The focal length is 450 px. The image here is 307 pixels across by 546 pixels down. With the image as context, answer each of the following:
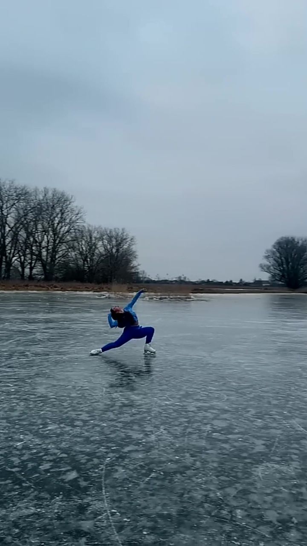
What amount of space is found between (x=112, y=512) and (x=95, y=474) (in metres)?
0.51

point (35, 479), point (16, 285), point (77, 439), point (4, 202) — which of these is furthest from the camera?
point (4, 202)

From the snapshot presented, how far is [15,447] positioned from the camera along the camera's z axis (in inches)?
138

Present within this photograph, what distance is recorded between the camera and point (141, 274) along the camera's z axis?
2854 inches

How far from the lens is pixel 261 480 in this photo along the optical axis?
9.83ft

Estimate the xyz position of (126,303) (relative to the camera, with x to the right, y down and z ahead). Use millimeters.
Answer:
(-1475, 1664, 25156)

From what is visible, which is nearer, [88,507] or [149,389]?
[88,507]

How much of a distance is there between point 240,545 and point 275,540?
0.20 meters

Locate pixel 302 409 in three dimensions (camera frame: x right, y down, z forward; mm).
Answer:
(1549, 1412, 4711)

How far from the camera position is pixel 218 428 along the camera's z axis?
404cm

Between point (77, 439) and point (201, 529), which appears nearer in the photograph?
point (201, 529)

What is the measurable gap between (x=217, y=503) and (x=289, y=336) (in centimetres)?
914

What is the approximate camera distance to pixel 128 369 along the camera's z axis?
6777 millimetres

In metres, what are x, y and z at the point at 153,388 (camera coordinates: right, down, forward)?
(0.00, 1.41, 5.54)

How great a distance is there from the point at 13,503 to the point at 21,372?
3.82 m

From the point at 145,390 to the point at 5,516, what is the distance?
9.98 feet

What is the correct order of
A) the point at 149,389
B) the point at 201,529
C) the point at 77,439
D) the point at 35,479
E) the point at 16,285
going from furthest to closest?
the point at 16,285 → the point at 149,389 → the point at 77,439 → the point at 35,479 → the point at 201,529

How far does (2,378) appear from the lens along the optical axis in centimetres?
588

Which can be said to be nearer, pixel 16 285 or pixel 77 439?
pixel 77 439

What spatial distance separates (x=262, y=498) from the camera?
108 inches

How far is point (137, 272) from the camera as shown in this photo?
68625mm

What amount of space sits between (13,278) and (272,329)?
1991 inches

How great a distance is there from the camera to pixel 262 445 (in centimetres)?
362
